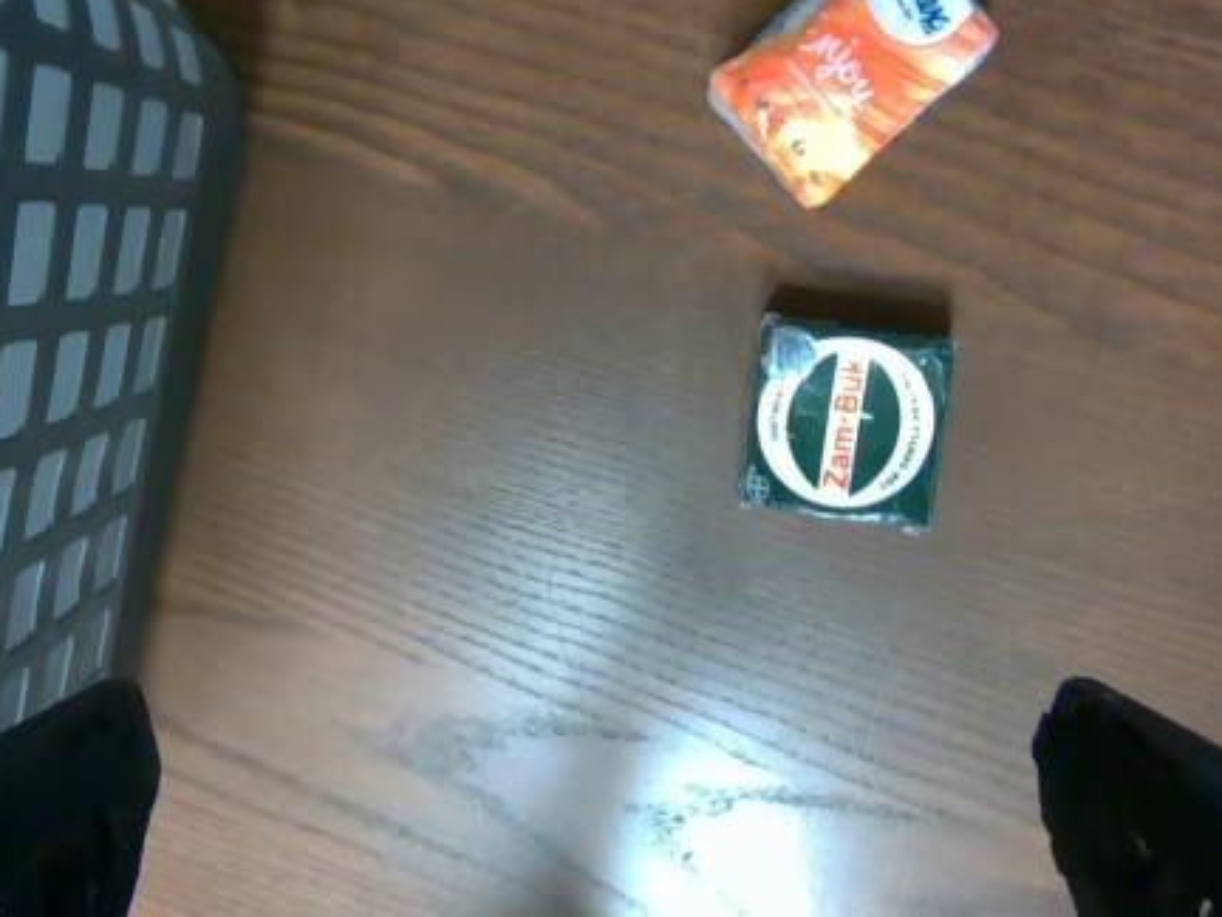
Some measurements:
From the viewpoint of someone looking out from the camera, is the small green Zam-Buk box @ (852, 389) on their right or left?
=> right
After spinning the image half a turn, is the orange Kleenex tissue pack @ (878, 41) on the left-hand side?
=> yes
